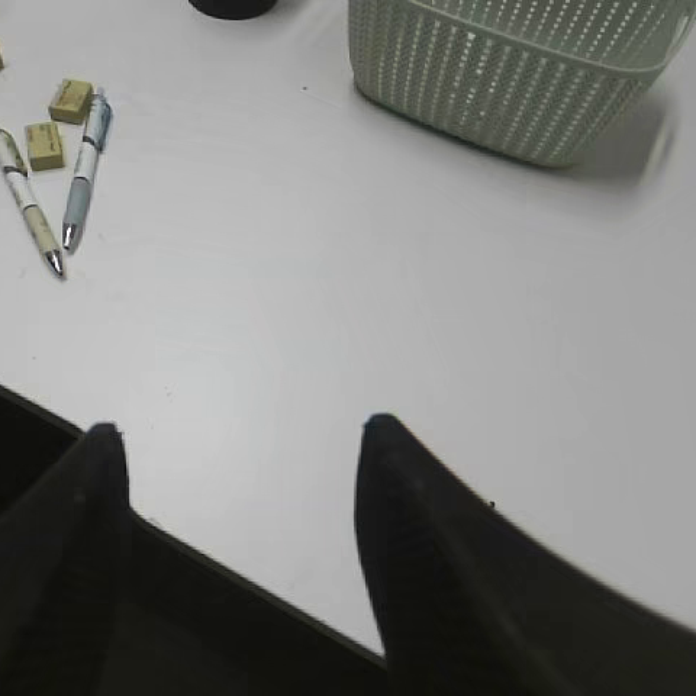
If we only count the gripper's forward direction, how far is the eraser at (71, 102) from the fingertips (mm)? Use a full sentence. Along the gripper's pointing direction, the eraser at (71, 102) lies ahead of the fingertips by 409 mm.
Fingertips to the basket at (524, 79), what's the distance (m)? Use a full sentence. Measured from the fingertips, the basket at (524, 79) is 0.390 m away.
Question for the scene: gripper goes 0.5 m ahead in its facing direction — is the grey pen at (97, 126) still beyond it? nope
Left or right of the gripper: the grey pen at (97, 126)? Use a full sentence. To grasp the grey pen at (97, 126), the jaws have to slide left.
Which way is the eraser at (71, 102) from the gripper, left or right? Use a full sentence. Relative to the end effector, the eraser at (71, 102) falls on the left.
